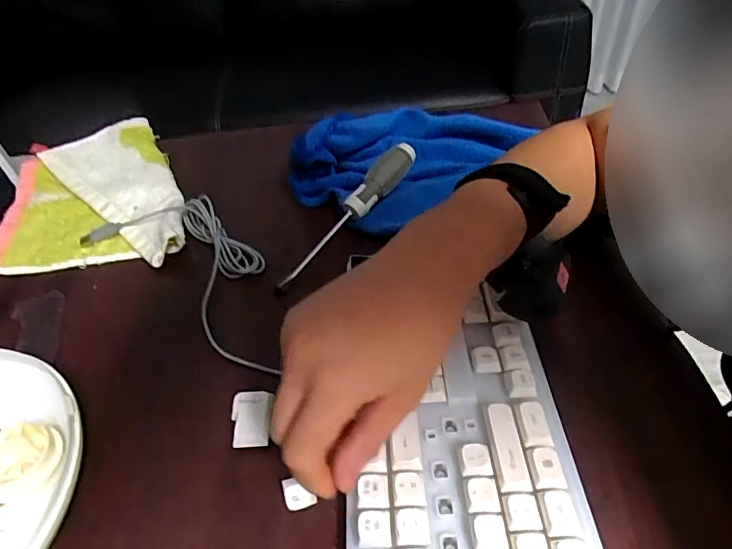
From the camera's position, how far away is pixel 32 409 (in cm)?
33.9

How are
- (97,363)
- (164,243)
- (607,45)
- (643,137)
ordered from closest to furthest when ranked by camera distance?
(97,363) < (164,243) < (643,137) < (607,45)

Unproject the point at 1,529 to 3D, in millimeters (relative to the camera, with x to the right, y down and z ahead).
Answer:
(-206, 144, 280)

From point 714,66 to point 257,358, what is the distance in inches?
19.94

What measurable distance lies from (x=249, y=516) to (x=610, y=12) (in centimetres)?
242.4

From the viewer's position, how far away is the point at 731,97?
0.49 metres

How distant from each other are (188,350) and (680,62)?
0.52 meters

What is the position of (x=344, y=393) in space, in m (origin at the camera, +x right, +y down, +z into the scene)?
(-0.009, 0.050, 0.208)

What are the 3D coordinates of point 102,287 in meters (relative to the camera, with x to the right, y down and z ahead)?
(-0.229, 0.011, 0.430)

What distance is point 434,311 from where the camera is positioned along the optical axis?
231mm

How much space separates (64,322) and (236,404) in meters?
0.18

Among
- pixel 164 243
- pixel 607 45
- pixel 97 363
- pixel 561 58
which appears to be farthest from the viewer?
pixel 607 45

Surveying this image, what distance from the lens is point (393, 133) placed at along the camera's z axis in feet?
1.61

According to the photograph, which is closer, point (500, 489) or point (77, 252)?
point (500, 489)

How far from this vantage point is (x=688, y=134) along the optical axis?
50.6 cm

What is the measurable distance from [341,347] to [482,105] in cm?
128.4

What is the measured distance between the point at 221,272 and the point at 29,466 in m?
0.19

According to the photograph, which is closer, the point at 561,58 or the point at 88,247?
the point at 88,247

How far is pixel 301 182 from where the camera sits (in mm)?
469

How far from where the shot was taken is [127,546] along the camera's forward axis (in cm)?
28.1

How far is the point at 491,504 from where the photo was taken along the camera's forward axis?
10.04 inches

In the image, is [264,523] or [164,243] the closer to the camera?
[264,523]

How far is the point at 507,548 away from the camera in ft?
0.80
